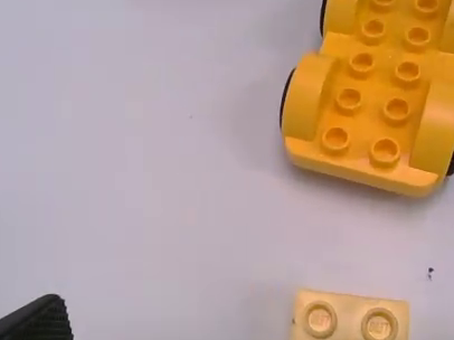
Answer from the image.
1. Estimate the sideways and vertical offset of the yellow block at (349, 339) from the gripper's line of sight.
Right by 1.9 cm / down by 2.3 cm
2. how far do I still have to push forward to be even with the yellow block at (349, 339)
Approximately 1.4 cm
